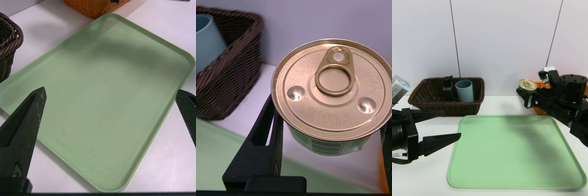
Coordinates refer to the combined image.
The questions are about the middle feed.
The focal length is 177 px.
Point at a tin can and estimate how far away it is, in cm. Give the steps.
Pixel: (334, 95)
Opposite edges: (289, 52), (374, 132)
Apparent size = √((374 - 289)² + (132 - 52)²) = 117 px
Actual size ≈ 6.6 cm
Depth = focal length × actual size / apparent size = 177 × 6.6 / 117 = 10.0 cm
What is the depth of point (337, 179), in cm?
20.6
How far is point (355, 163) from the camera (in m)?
0.226
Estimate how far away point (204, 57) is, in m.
0.256
